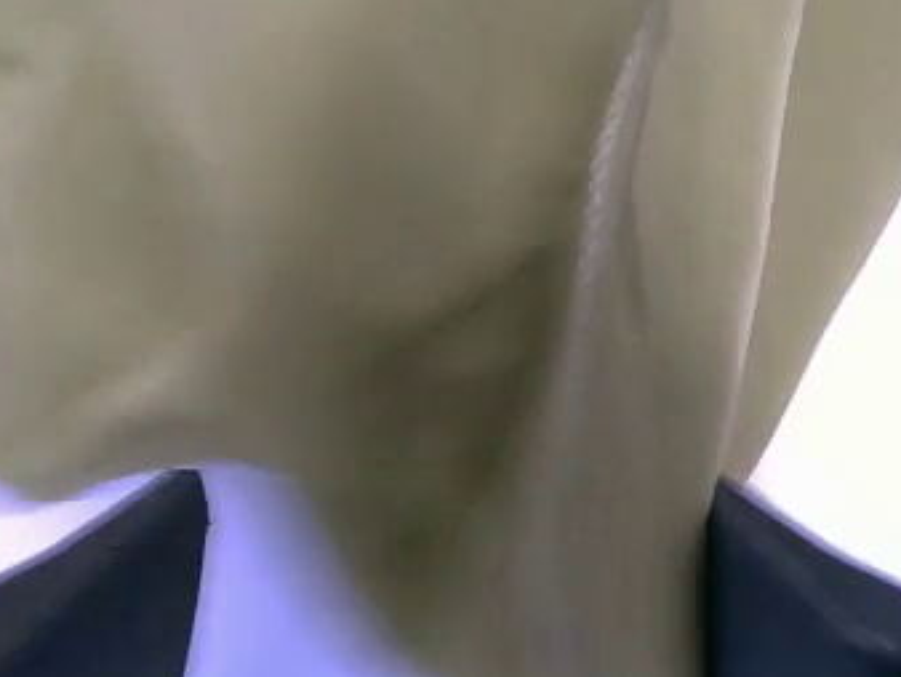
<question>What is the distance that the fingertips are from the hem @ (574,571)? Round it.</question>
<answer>Close to 3 cm.</answer>
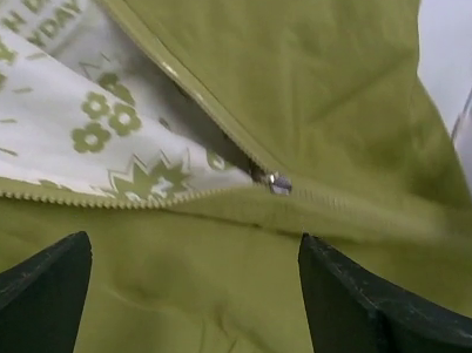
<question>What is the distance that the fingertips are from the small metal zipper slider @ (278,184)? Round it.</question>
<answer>Close to 13 cm.</answer>
